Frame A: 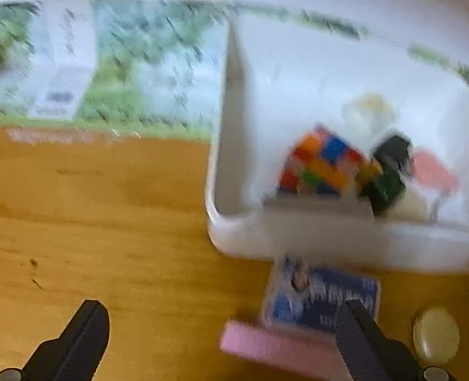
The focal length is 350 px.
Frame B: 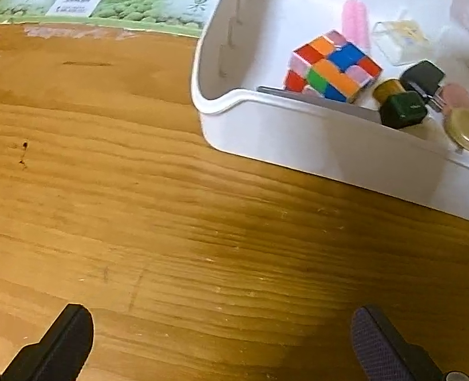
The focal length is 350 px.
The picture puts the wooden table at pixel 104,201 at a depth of 24.2 cm.
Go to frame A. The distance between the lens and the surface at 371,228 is 22.5 cm.
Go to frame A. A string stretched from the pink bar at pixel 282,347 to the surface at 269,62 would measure 30.6 cm.
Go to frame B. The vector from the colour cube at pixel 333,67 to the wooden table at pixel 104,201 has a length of 19.5 cm.
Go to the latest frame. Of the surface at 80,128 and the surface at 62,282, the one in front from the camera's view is the surface at 62,282.
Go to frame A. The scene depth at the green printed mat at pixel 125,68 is 39.2 cm.
